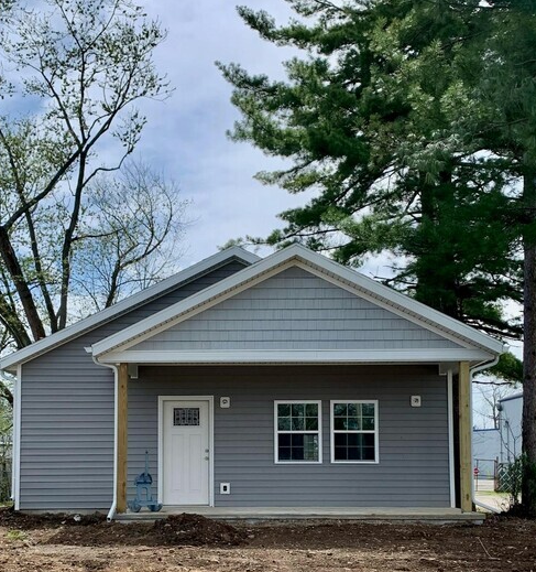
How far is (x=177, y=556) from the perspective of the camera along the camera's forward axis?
34.2 feet

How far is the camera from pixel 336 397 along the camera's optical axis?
15.4 m

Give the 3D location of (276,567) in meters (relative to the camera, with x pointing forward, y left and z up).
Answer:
(9.71, -0.10, -2.98)

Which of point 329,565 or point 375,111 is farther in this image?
point 375,111

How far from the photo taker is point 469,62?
11320 millimetres

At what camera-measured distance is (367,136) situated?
17984mm

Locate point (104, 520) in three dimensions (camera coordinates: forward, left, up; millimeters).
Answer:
(14391, 2570, -3675)

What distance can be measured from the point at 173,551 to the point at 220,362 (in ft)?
12.8

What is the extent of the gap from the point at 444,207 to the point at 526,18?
5676 mm

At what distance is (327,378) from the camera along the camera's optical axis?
610 inches

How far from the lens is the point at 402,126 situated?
16.5m

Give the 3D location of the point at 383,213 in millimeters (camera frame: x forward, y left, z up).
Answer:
(17781, -2286, 1437)

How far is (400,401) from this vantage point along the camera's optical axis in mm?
15361

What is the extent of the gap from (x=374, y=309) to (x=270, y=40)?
30.5 ft

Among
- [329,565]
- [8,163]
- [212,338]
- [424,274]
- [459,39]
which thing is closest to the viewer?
[329,565]

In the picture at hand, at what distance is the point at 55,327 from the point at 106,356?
11.5 m

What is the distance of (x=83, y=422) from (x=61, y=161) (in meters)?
10.3

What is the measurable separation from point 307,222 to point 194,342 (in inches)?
225

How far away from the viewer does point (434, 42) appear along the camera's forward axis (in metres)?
11.9

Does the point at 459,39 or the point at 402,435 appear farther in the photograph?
the point at 402,435

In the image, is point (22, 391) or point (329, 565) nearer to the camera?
point (329, 565)

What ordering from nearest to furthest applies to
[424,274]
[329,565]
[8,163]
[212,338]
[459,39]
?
[329,565]
[459,39]
[212,338]
[424,274]
[8,163]

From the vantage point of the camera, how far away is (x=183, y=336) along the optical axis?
14241 millimetres
